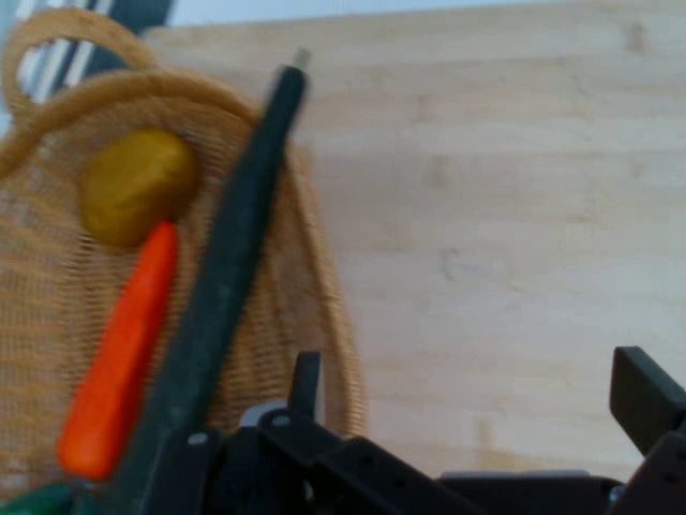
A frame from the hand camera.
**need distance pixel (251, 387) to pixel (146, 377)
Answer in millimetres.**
71 mm

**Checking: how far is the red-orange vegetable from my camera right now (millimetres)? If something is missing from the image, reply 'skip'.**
417 mm

